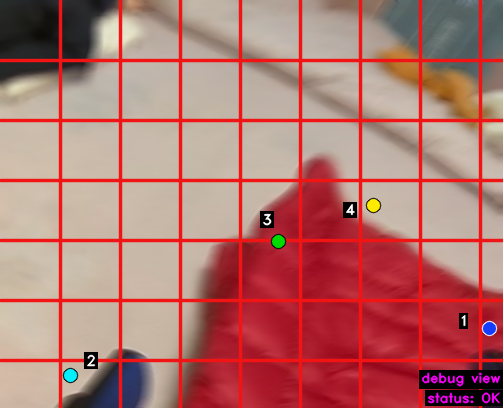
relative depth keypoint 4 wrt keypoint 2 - 29.2 cm
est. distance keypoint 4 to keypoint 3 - 30.5 cm
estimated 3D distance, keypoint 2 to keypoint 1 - 32.5 cm
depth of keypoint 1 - 27.3 cm
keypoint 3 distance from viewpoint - 22.8 cm
